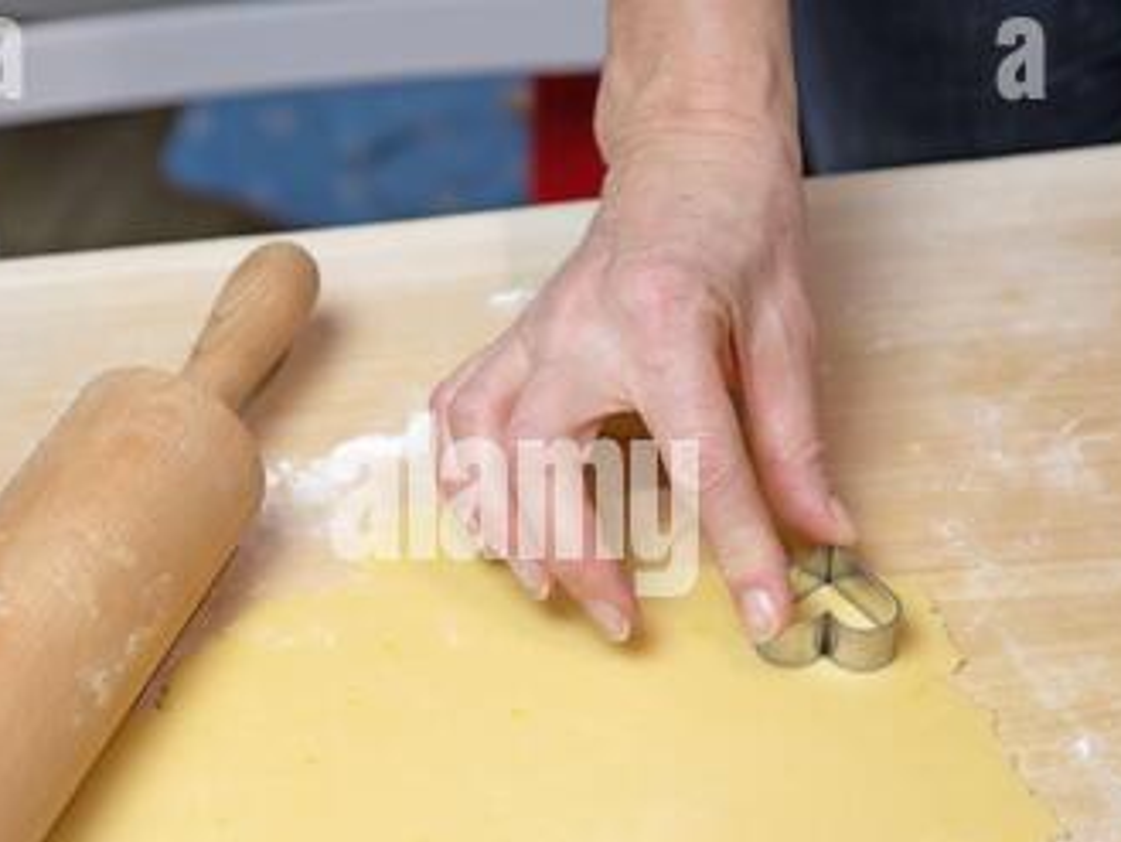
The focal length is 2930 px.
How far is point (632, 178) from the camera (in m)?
1.030
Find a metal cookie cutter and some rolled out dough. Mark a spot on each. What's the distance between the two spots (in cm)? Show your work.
Metal cookie cutter: pixel (829, 625), depth: about 96.0 cm
Rolled out dough: pixel (550, 809), depth: about 91.8 cm
Gap across the image: about 10.8 cm
Depth gap = 96.0 - 91.8 = 4.2 cm
Total distance = sqrt(gap across the image^2 + depth gap^2) = sqrt(10.8^2 + 4.2^2) = 11.6 cm
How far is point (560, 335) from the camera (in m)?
0.990
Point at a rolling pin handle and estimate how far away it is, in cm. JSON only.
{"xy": [253, 322], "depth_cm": 104.4}
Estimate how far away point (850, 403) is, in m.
1.058
